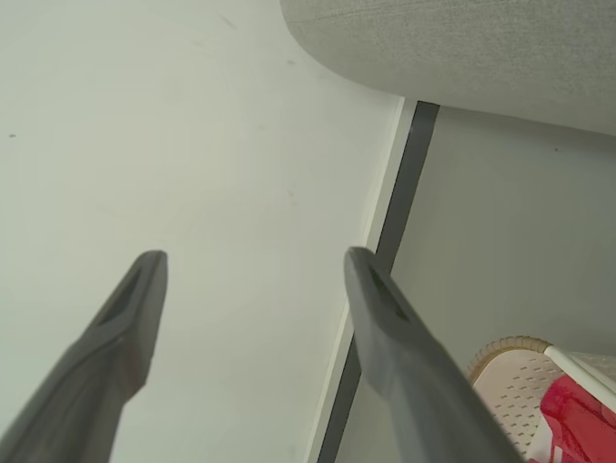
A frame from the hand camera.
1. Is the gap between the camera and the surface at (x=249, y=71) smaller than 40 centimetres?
No
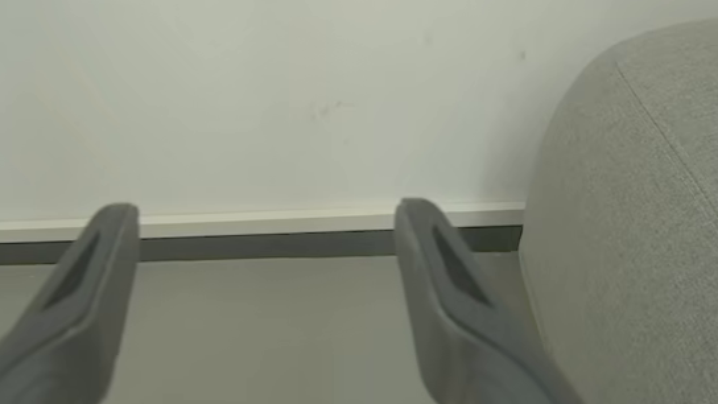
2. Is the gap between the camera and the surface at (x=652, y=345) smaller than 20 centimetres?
No
